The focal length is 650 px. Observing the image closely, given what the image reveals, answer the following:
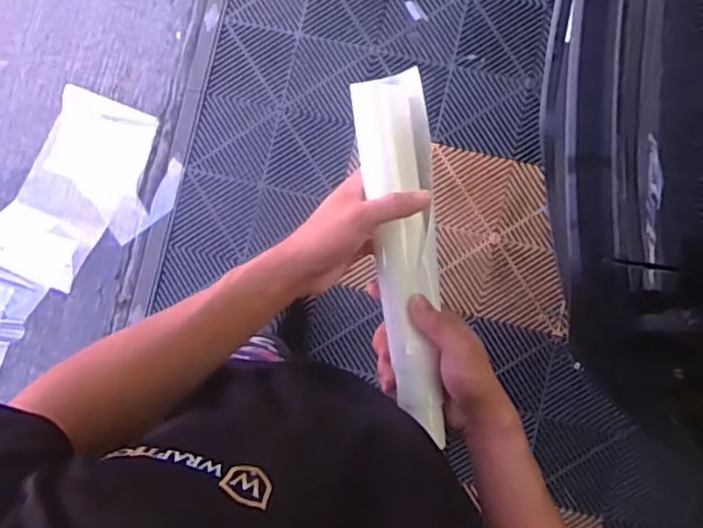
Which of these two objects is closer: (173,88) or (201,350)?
(201,350)

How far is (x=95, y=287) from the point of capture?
5.168 ft

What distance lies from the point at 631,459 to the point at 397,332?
1.201m

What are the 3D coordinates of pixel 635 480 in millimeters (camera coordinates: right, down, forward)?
(667, 507, 1518)

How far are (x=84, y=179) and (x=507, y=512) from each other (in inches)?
54.59

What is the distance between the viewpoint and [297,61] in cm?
158.8

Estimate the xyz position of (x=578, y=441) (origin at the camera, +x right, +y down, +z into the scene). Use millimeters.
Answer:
(542, 423, 1542)

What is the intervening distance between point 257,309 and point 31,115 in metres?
1.403

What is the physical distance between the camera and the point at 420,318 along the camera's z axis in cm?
56.2

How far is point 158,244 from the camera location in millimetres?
1585

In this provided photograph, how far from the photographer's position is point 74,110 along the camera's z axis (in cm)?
162.5

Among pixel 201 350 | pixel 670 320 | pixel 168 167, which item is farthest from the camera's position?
pixel 168 167

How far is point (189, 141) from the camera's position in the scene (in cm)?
158.9

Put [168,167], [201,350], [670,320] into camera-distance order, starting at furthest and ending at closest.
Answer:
[168,167] > [670,320] > [201,350]

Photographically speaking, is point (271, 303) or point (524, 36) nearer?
point (271, 303)

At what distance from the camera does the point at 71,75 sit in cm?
164.4

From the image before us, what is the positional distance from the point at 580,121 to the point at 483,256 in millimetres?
601

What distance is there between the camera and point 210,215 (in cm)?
158.3

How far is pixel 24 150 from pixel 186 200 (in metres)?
0.438

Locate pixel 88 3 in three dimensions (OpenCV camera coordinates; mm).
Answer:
(-671, -662, 1647)

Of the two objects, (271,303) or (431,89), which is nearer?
(271,303)

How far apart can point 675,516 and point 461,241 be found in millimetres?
853

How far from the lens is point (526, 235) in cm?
155.8
